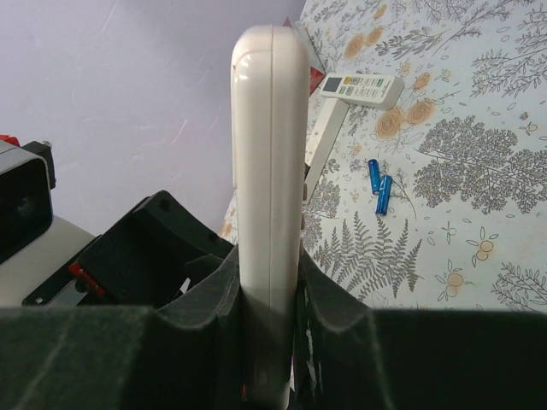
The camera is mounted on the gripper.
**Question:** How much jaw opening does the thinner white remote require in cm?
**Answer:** 4.1 centimeters

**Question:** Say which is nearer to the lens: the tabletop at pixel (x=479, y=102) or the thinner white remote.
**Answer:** the tabletop

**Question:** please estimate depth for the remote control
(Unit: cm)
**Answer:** 7.6 centimeters

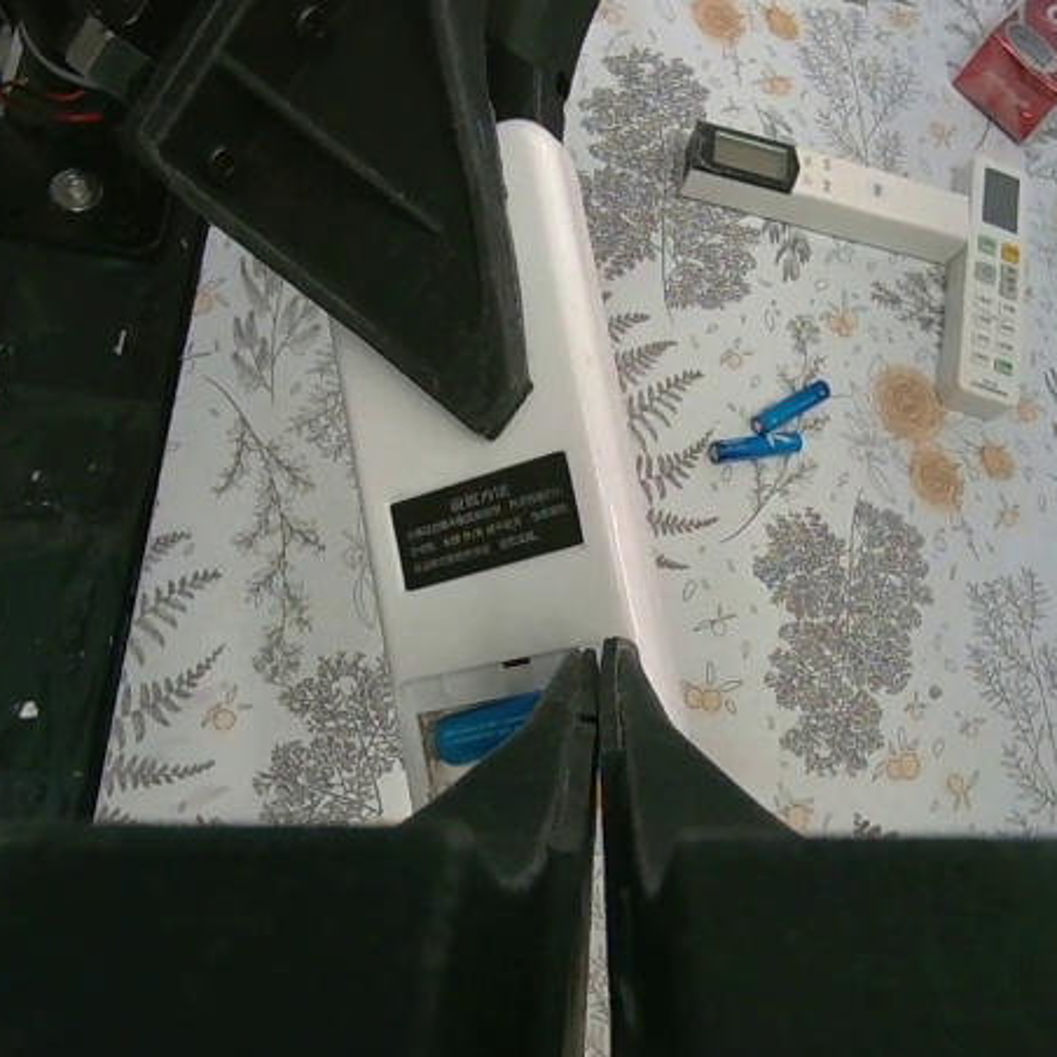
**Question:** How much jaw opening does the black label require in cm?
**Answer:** 1.7 centimeters

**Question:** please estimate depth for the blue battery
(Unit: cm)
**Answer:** 16.0 centimeters

